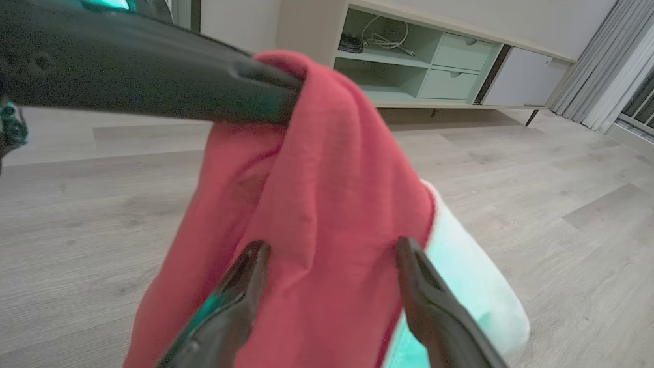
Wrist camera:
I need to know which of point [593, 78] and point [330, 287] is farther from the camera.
Point [593, 78].
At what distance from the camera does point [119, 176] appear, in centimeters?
92.2 cm.
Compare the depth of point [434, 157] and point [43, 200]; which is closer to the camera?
Point [43, 200].
